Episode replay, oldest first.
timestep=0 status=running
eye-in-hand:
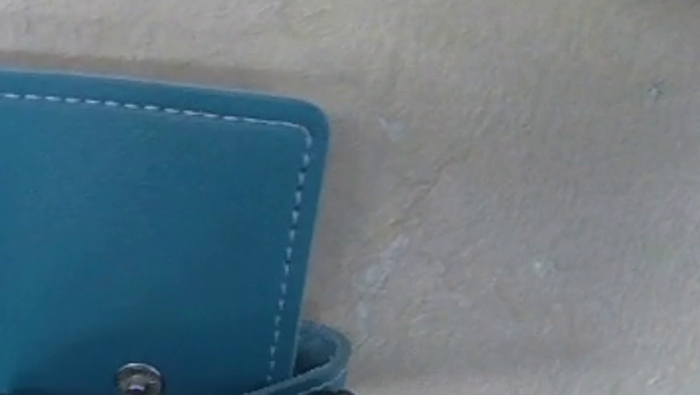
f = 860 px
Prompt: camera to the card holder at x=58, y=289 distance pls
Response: Roughly 0.135 metres.

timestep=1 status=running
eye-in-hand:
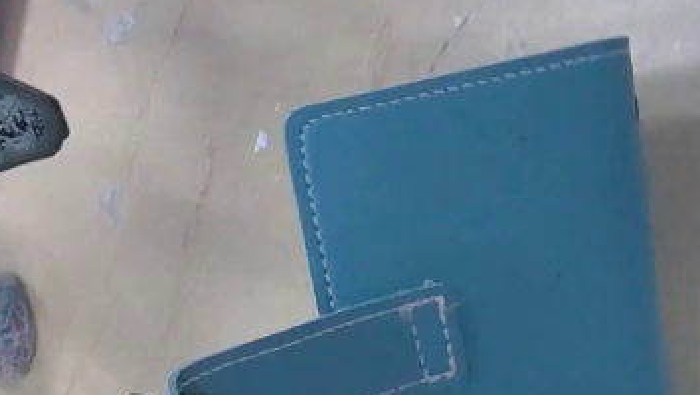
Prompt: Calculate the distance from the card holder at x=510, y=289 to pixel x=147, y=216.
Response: Best guess: 0.193 metres.

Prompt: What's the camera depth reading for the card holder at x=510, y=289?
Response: About 0.179 metres from the camera.

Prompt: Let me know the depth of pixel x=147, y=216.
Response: Its depth is about 0.336 metres.

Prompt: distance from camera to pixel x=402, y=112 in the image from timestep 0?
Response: That's 0.154 metres.

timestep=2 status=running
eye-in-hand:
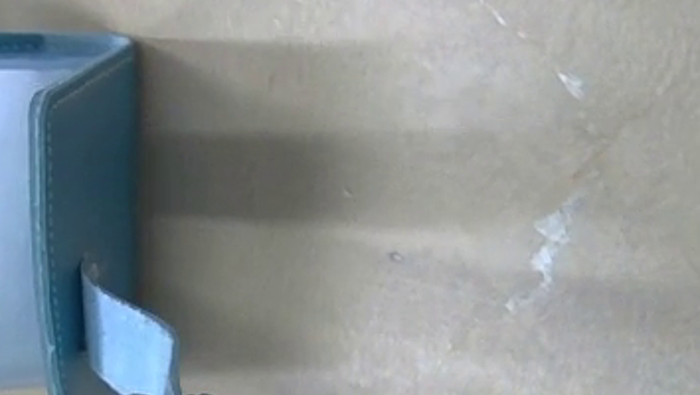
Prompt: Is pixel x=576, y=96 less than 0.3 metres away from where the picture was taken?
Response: Yes.

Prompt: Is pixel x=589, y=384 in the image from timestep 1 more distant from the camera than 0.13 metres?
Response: Yes.

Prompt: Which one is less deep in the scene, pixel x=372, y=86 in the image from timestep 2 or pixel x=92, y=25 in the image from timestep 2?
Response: I'd say pixel x=372, y=86 in the image from timestep 2.

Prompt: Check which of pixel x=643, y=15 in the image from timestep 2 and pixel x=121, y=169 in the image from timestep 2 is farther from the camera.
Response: Farther: pixel x=121, y=169 in the image from timestep 2

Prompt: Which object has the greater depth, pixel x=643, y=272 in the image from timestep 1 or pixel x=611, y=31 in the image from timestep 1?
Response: Pixel x=611, y=31 in the image from timestep 1 is more distant.

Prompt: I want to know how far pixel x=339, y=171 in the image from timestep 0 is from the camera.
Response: The camera is 0.154 metres from pixel x=339, y=171 in the image from timestep 0.

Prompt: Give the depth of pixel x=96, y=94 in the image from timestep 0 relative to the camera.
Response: That's 0.130 metres.

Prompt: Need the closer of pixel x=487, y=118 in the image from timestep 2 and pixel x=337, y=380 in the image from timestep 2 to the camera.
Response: It looks like pixel x=487, y=118 in the image from timestep 2 is nearer.

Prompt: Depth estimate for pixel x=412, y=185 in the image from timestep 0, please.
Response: It's about 0.158 metres away.

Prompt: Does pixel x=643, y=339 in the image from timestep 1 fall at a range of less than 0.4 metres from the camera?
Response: Yes.

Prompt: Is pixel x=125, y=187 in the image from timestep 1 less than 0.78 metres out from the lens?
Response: Yes.

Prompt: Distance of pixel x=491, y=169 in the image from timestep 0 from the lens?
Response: Close to 0.161 metres.

